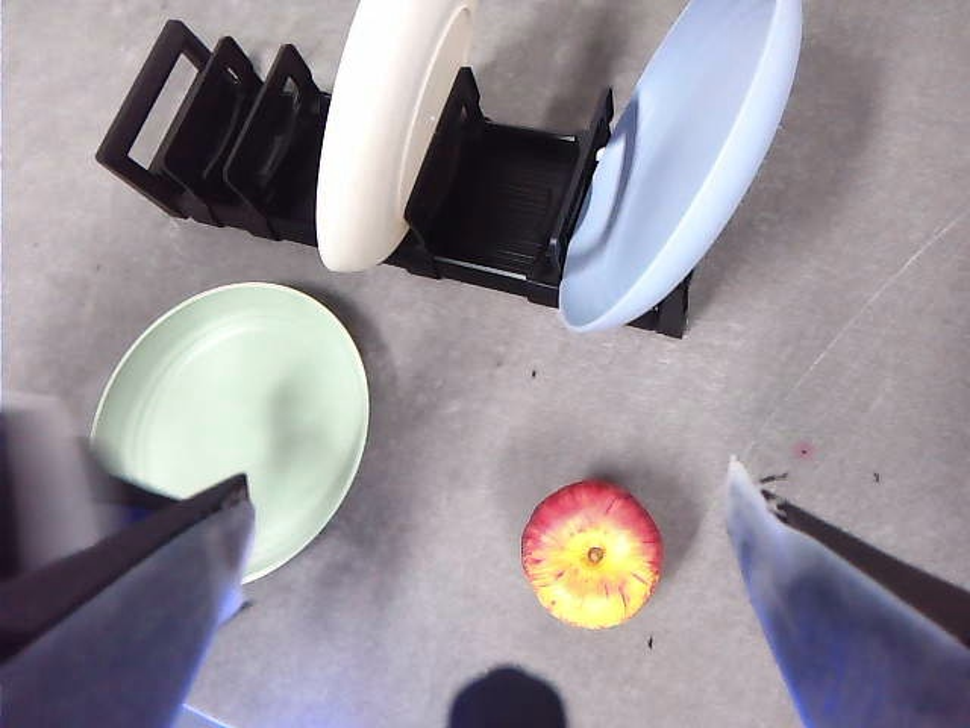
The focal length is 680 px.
in-plane offset from the tool axis to the cream-white plate at pixel <387, 129>	left: 48 mm and up: 59 mm
tool tip to the apple at pixel <591, 555>	210 mm
hand lateral shift for the green plate at pixel <234, 417>	left: 177 mm
the rack at pixel <182, 123> separation from fingertips	438 mm
tool tip to the green plate at pixel <234, 417> along axis	304 mm
